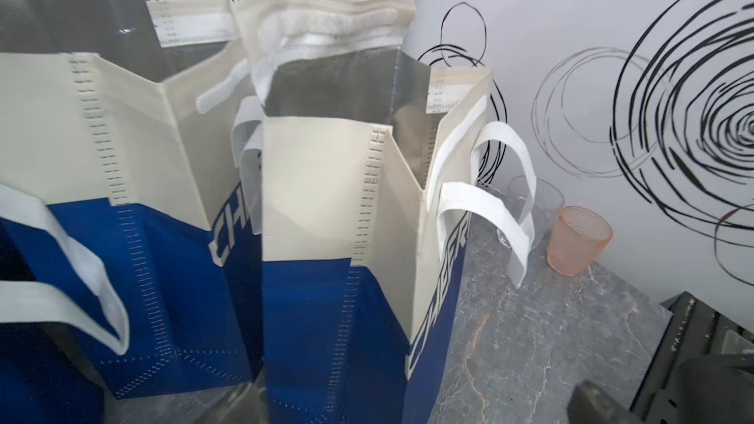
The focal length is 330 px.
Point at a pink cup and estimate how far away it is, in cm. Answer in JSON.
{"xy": [578, 242], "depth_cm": 45.4}
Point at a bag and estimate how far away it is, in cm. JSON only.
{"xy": [352, 217], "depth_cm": 16.9}
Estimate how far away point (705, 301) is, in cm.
50.1
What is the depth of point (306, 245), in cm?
17.3
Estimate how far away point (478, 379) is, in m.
0.36
